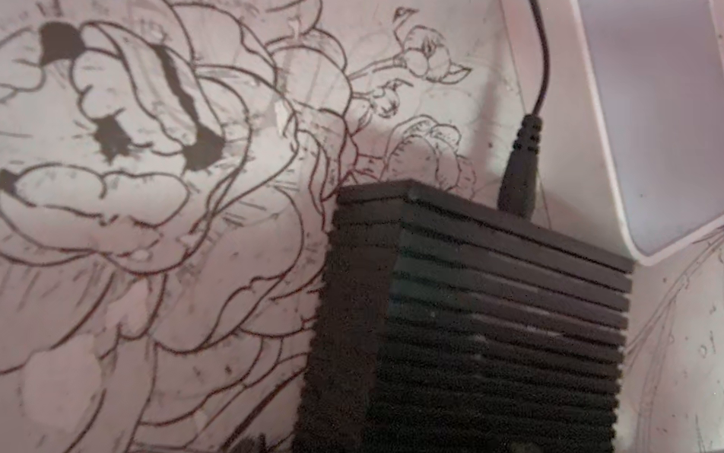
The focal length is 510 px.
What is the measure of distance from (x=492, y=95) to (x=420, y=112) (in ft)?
0.081

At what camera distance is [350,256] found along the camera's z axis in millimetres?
100

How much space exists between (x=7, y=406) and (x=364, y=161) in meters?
0.075

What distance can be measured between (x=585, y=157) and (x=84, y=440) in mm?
120

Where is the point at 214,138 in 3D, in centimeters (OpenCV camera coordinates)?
(-2.9, -1.6, 10.0)

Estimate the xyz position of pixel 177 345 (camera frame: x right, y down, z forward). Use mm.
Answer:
(-33, 20, 97)

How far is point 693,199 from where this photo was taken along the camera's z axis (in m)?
0.141

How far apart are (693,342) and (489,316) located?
12.3 cm

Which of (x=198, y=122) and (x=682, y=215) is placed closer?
(x=198, y=122)

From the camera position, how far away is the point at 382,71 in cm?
11.9

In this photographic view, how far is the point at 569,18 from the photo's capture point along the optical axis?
0.395 feet

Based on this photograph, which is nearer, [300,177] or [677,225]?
[300,177]

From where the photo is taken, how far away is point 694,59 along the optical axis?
5.69 inches

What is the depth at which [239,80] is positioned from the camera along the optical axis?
0.103 m

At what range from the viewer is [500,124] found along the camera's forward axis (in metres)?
0.136

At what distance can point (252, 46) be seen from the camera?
0.342 feet

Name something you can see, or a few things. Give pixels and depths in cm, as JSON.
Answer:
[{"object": "black ribbed switch", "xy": [472, 337], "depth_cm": 9.4}, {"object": "white box", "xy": [630, 52], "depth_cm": 13.0}]

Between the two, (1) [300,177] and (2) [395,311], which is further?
(1) [300,177]
